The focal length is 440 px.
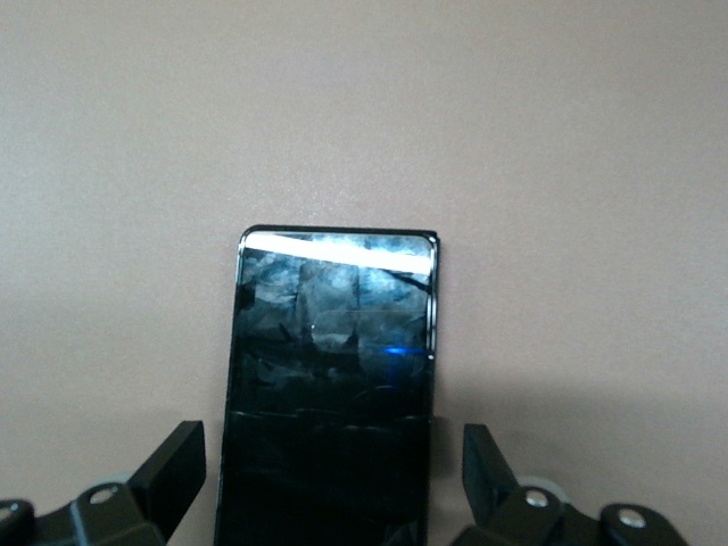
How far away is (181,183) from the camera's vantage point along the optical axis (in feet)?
0.578

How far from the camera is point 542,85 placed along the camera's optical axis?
0.168m

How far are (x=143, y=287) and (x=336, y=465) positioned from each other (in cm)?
10.1

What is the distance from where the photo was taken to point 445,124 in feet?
0.557

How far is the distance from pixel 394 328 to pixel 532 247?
60 mm

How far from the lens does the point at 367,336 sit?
0.156m

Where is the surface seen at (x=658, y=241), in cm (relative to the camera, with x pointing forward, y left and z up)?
(15.9, -10.6, 1.2)

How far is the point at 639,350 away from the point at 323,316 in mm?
113

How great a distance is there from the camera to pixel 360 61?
0.575 feet

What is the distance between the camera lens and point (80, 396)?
0.561 ft

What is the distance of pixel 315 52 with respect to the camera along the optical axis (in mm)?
177

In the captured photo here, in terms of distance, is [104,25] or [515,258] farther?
[104,25]

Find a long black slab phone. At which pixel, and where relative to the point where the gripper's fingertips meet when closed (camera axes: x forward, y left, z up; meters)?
(330,375), offset (-0.008, 0.002, 0.024)

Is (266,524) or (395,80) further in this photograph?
(395,80)

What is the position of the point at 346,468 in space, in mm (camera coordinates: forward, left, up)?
(152, 7, -67)

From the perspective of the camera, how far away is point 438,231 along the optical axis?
0.166 m

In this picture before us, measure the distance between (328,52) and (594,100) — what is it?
0.105m
